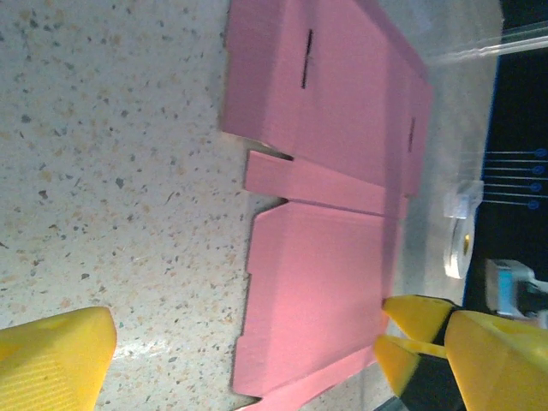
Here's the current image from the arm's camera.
The range from the camera to the spot at (101,232) is 13.6 centimeters.
Looking through the camera, the spot at (424,379) is about 22.4 centimeters away.
In this photo, of the spot at (42,328) and the spot at (155,344), the more distant one is the spot at (155,344).
The spot at (56,171) sits 12.2 centimeters from the camera.
The spot at (250,139) lies at roughly 19.3 centimeters from the camera.
From the lens, the spot at (148,176) is about 14.8 centimeters away.
